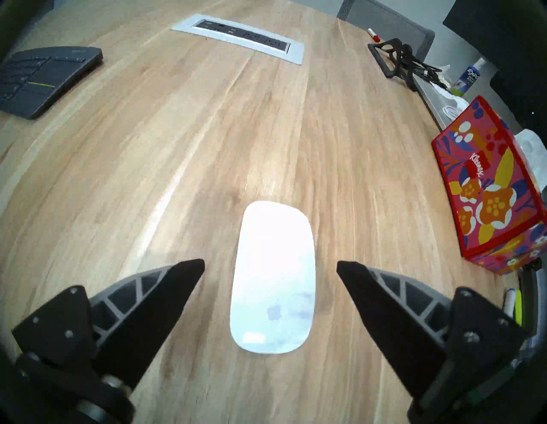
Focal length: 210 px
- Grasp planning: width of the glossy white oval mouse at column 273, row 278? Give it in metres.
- 0.065 metres
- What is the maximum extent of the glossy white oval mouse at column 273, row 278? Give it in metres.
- 0.118 metres
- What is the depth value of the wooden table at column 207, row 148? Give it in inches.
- 7.9 inches
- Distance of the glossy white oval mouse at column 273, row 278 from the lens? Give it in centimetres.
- 15.5 centimetres
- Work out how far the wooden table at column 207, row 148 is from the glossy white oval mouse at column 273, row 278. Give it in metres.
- 0.137 metres
